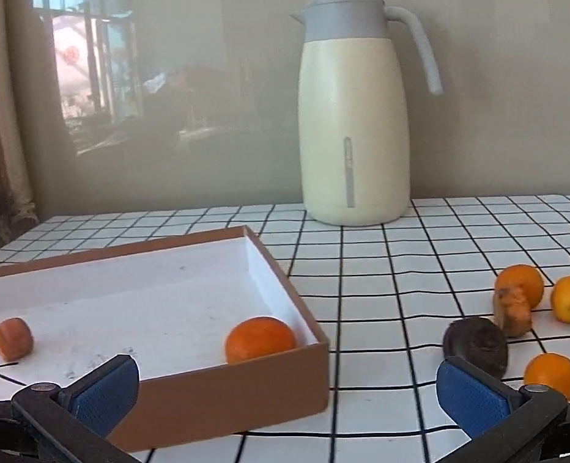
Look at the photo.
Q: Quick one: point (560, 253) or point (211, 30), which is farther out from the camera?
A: point (211, 30)
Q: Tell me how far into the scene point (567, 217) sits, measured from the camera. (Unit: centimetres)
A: 49.6 cm
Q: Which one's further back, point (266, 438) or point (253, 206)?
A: point (253, 206)
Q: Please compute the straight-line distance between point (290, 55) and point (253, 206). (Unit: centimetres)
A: 21.9 cm
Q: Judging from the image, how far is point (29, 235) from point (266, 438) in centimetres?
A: 54.7 cm
